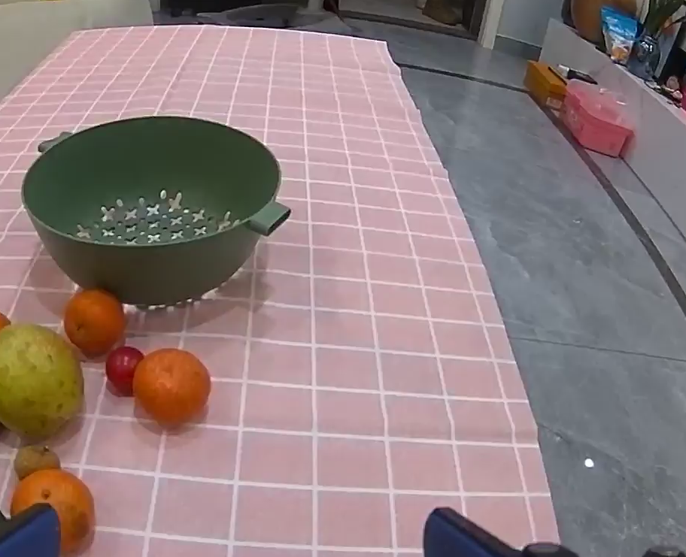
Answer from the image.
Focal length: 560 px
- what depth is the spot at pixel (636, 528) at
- about 0.801 metres
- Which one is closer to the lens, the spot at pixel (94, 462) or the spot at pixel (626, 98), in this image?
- the spot at pixel (94, 462)
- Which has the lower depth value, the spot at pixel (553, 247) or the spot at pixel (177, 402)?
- the spot at pixel (177, 402)
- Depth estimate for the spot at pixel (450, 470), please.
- about 0.349 metres
